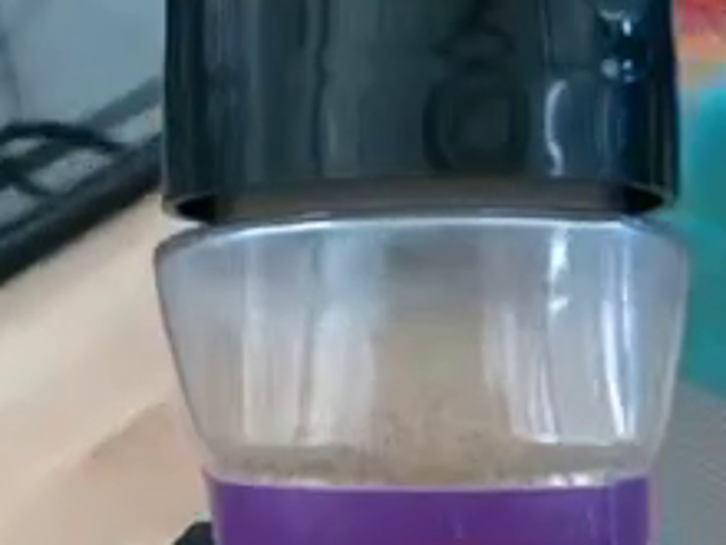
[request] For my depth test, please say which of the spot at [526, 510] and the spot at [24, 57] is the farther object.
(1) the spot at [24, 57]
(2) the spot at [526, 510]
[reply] 1
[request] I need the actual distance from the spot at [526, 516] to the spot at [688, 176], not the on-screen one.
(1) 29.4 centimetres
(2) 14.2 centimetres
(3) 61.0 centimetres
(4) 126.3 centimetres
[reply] 2
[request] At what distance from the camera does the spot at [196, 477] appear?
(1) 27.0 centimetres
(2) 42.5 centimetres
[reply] 2
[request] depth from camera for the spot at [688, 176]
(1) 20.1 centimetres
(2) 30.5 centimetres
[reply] 1
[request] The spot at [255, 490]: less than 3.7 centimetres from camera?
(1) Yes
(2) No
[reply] 2
